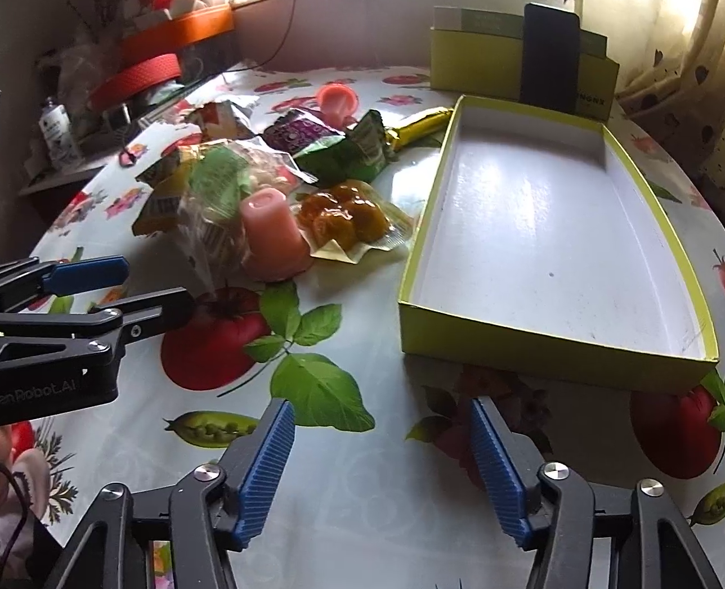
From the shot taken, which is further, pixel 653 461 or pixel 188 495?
pixel 653 461

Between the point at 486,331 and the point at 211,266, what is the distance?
145 mm

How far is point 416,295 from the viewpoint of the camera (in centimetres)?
16.1

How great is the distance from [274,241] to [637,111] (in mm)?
710

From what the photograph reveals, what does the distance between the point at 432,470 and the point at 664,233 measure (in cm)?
19.9

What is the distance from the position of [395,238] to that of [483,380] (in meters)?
0.097

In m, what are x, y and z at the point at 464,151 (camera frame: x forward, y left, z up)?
(0.273, -0.087, 0.125)

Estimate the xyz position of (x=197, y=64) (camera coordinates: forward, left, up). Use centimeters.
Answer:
(61.7, 39.4, 54.7)

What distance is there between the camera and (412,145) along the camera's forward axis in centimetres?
29.0

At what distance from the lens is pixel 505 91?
39.9 cm

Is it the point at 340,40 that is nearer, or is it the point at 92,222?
the point at 92,222

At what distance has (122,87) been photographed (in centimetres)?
45.6

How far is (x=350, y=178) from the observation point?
23.5 centimetres

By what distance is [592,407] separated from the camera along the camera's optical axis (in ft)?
0.399

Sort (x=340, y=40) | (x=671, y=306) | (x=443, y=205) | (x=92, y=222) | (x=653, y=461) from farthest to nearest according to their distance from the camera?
(x=340, y=40) → (x=92, y=222) → (x=443, y=205) → (x=671, y=306) → (x=653, y=461)

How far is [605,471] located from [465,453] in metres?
0.063

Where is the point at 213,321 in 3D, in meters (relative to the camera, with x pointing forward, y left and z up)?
(0.178, 0.082, -0.014)

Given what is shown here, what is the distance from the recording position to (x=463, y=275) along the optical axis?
17.6cm

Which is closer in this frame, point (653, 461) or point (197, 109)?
point (653, 461)

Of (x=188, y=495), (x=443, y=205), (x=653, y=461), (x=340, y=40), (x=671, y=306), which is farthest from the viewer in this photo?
(x=340, y=40)

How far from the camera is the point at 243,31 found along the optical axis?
0.650 metres

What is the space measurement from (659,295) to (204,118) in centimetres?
40.6

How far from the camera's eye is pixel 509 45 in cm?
34.2
